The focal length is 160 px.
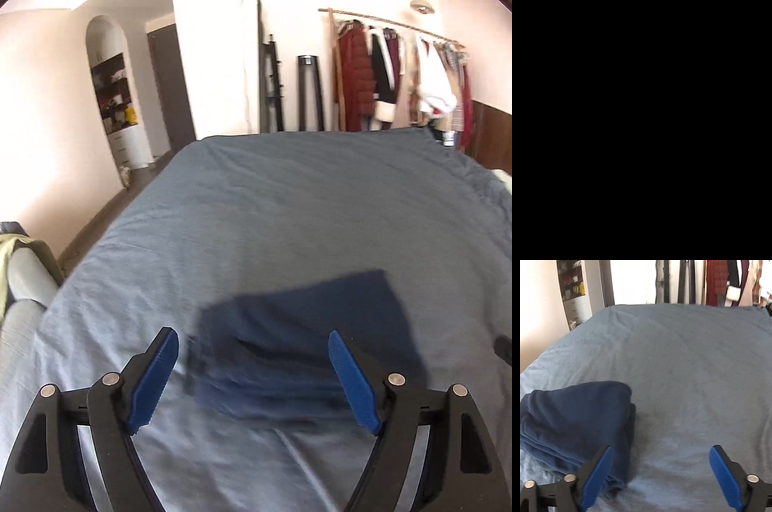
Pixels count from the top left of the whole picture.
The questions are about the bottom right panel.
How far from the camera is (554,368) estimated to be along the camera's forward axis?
53.7 cm

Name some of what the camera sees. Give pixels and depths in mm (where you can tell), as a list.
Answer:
- pants (576, 421): 248 mm
- clothes rack (749, 272)
- bedspread (709, 371): 429 mm

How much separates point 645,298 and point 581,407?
1.610 meters

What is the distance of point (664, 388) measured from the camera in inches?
15.11

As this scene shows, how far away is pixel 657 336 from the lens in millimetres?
637

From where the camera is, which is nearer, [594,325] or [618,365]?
[618,365]

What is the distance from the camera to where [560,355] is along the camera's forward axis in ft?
2.036

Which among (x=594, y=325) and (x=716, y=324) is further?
(x=594, y=325)

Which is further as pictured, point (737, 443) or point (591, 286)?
point (591, 286)

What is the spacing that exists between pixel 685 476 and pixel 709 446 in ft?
0.247

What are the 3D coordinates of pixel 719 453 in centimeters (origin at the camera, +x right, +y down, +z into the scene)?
(4.7, 4.3, 8.5)

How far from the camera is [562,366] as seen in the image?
0.542m

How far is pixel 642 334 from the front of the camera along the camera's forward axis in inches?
26.22

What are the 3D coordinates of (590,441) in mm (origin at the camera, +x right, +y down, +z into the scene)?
(-91, 86, 227)

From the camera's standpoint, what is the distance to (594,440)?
22.9 centimetres

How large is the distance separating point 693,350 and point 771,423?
0.358 m

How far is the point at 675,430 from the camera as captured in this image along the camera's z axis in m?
0.292

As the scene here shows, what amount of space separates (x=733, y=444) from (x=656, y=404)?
18.6 cm
